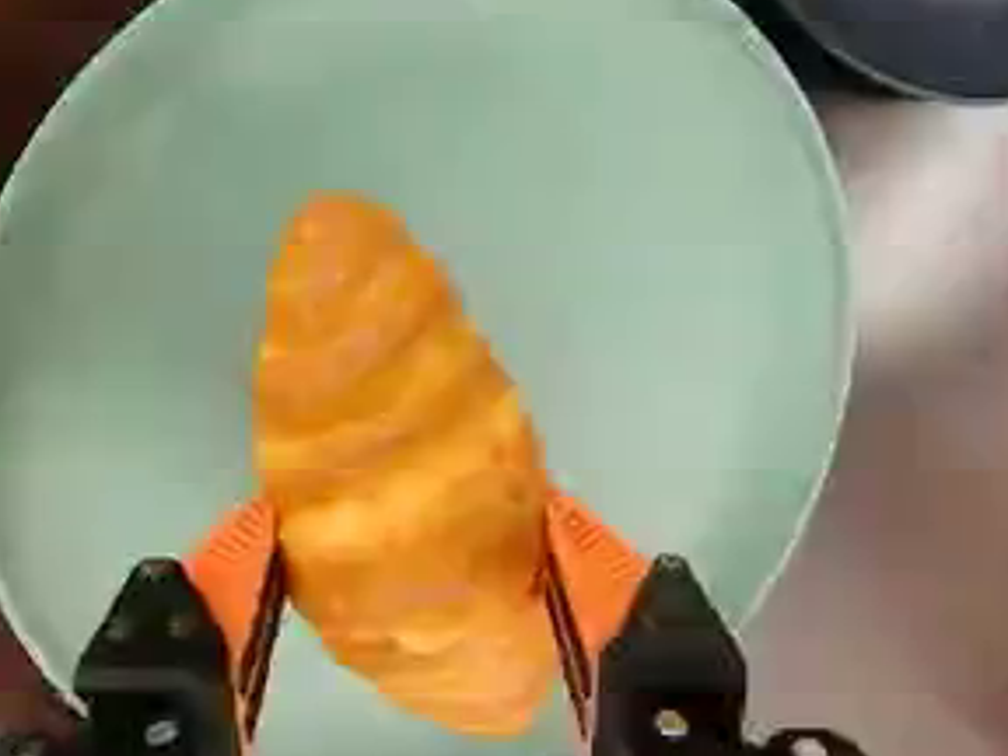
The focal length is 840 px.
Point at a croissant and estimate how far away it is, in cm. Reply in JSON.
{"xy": [397, 453], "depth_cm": 16.5}
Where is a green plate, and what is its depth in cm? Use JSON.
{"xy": [593, 138], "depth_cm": 22.6}
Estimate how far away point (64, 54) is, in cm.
18.9
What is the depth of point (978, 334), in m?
0.306
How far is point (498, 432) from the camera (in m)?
0.171
